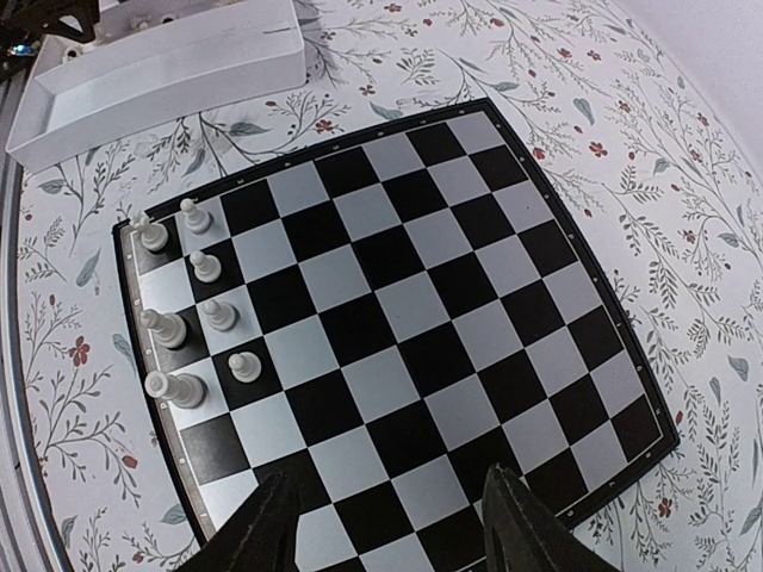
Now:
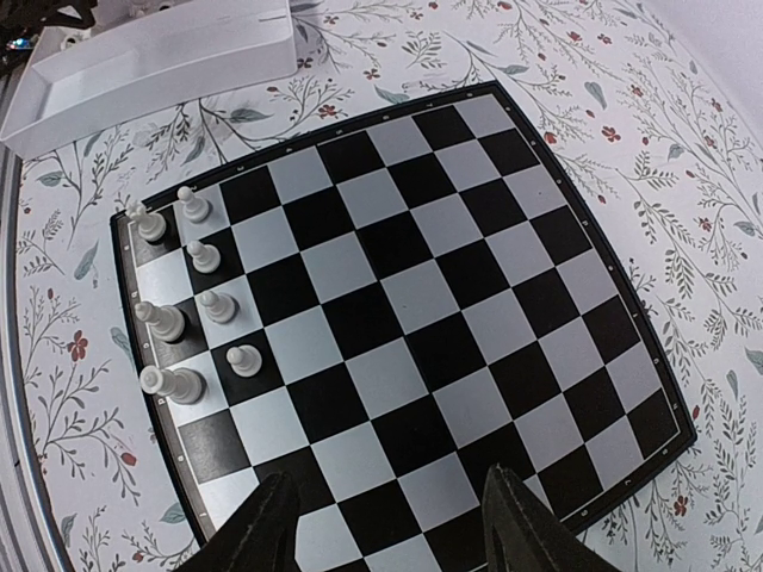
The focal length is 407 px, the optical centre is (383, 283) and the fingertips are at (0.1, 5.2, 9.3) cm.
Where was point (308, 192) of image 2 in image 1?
[306, 206]
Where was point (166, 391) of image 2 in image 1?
[169, 395]
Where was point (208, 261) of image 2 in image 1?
[209, 271]
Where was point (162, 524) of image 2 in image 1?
[163, 525]
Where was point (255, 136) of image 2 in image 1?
[254, 150]
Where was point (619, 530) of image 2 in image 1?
[605, 531]
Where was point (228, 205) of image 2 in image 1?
[228, 217]
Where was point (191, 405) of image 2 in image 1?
[192, 409]
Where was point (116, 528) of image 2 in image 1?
[116, 529]
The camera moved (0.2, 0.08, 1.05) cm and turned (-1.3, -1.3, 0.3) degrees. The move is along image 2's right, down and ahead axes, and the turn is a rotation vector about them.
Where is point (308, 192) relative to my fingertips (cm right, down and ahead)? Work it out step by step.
Match in image 1: (306, 206)
Lens distortion: small
With the camera's turn undone = (306, 206) rotated by (1.3, 1.3, -0.3) degrees = (315, 197)
Parallax in x = 315 - 308 = 7 px, too small to triangulate
Depth ≈ 22.5 cm
Right of the camera ≈ -4.3 cm
Down from the camera ≈ -5.2 cm
Offset = (right, down, depth) - fingertips = (-4.3, -5.2, 22.5) - (0.1, 5.2, 9.3) = (-4.4, -10.4, 13.2) cm
Between the fingers? no
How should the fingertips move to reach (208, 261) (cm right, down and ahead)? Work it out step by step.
Match in image 1: (209, 271)
Lens distortion: small
With the camera's turn undone = (209, 271) rotated by (1.3, 1.3, -0.3) degrees = (220, 263)
Parallax in x = 220 - 208 = 12 px
Pixels from centre = 220 - 383 = -163 px
Depth = (focal length · move right - pixels from centre · move ahead) / parallax = (407 · 0.2 - (-163) · 1.05) / 12 = (81.4 - (-171.15)) / 12 = 252.55 / 12 = 21.0 cm
Right of the camera ≈ -9.7 cm
Down from the camera ≈ -1.2 cm
Offset = (right, down, depth) - fingertips = (-9.7, -1.2, 21.0) - (0.1, 5.2, 9.3) = (-9.8, -6.4, 11.7) cm
Between the fingers? no
